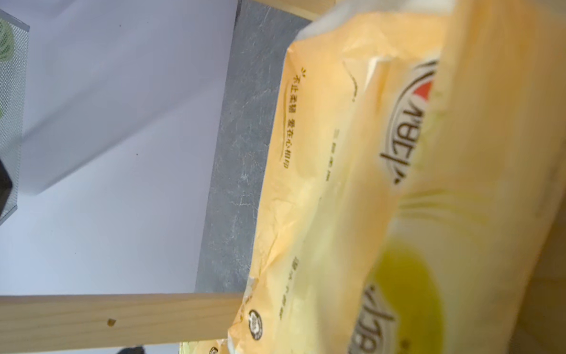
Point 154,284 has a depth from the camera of 60.7 centimeters.
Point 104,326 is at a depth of 13.8 centimeters.
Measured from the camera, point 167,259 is 60.8 centimeters away.
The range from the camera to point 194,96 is 57.1 centimeters.
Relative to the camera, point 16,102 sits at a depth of 44.4 centimeters.
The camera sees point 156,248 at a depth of 59.9 centimeters.
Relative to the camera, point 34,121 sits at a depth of 50.3 centimeters.
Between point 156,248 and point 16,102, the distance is 30.2 centimeters.
